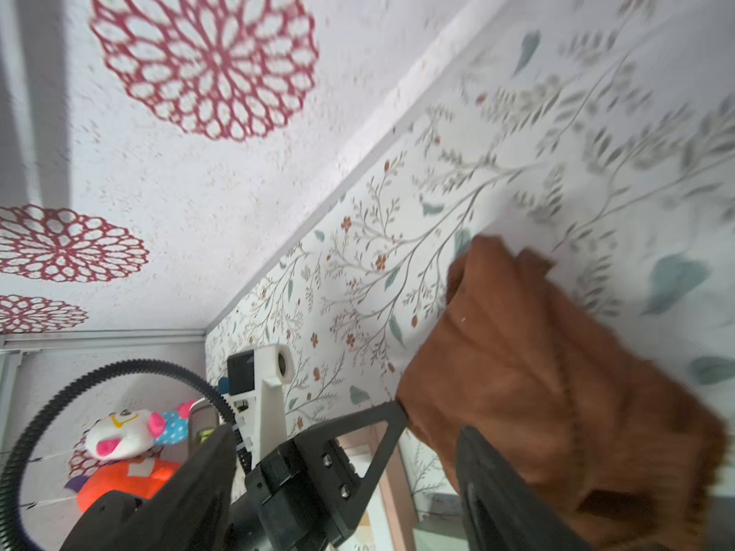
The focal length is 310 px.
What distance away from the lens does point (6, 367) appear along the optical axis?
1.885 ft

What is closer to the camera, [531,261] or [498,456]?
[498,456]

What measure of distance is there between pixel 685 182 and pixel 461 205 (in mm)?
124

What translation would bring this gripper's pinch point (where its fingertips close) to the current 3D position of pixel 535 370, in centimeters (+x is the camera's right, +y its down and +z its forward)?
(9.9, 0.0, 8.4)

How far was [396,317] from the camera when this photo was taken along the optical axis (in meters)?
0.300

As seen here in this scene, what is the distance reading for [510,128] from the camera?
0.232m

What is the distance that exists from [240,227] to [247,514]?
0.364 meters

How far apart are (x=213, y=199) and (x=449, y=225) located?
0.312m

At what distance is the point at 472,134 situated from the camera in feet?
0.833

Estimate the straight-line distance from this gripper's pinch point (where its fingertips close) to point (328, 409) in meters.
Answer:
0.294

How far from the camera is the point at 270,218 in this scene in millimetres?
467

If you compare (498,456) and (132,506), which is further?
(132,506)

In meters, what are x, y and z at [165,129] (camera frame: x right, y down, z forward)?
(-0.205, -0.138, 0.294)

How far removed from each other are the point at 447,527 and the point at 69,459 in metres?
0.776

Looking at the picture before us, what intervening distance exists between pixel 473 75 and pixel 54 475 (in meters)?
0.930

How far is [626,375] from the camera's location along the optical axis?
6.57 inches

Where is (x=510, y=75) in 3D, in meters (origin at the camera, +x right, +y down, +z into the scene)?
(0.105, -0.138, 0.234)

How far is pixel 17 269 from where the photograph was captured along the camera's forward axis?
0.417 m

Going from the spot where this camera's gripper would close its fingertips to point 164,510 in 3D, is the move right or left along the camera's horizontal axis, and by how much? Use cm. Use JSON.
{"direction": "left", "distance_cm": 3.5}

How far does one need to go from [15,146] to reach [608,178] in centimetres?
48.3

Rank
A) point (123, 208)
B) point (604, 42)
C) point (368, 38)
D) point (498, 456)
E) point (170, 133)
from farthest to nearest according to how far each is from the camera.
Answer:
point (123, 208) > point (170, 133) > point (368, 38) > point (604, 42) > point (498, 456)

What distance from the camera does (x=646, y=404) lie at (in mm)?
160

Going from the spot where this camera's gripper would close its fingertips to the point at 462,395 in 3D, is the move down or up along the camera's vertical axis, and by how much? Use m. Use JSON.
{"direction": "down", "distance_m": 0.024}

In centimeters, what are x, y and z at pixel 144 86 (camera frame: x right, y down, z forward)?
(-19.6, -15.5, 25.3)

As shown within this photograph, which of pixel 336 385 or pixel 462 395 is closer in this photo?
pixel 462 395

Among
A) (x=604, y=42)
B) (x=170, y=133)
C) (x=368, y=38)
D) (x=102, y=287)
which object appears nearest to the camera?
(x=604, y=42)

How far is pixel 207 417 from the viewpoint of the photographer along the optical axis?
1.624ft
